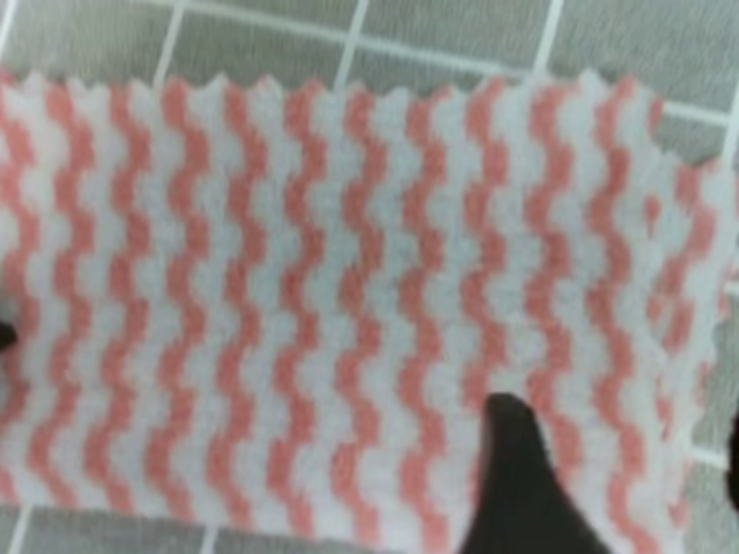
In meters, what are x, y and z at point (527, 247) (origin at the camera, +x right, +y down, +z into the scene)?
(0.042, -0.012, 0.173)

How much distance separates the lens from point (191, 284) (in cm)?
17.9

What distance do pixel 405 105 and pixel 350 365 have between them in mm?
67

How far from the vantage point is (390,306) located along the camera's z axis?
17.4cm

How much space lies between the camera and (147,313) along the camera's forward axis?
17.9 centimetres

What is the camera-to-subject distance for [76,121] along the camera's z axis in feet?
0.613

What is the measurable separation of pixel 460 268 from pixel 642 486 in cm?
6.6

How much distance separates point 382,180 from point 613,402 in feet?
0.254

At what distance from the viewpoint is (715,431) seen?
16.5cm

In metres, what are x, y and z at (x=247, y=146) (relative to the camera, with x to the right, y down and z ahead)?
(-0.028, -0.039, 0.182)

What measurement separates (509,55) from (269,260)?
79 mm

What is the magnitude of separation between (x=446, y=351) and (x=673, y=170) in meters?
0.070

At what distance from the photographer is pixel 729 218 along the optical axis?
0.552 ft

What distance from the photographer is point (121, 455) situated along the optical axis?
173mm

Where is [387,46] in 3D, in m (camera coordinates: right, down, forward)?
(0.008, -0.064, 0.179)

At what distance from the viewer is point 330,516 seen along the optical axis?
169mm

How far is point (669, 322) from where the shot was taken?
0.168 m

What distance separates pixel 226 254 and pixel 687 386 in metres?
0.116
